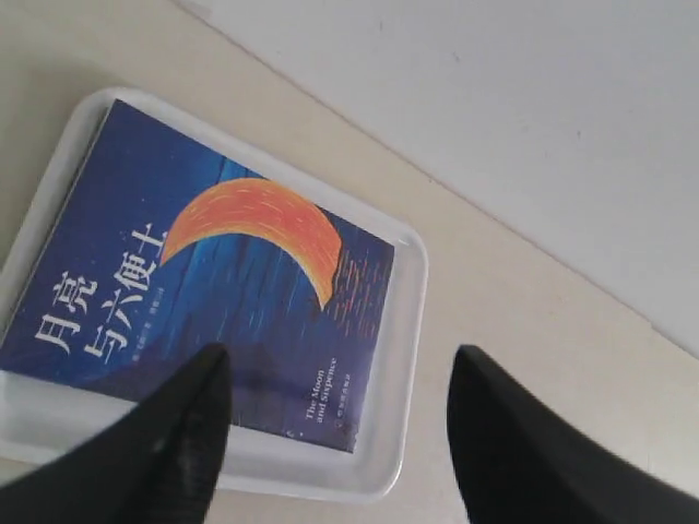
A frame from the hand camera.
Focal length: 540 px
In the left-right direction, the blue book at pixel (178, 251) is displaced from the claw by nine centimetres left.
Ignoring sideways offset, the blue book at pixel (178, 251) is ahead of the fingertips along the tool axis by seventeen centimetres.
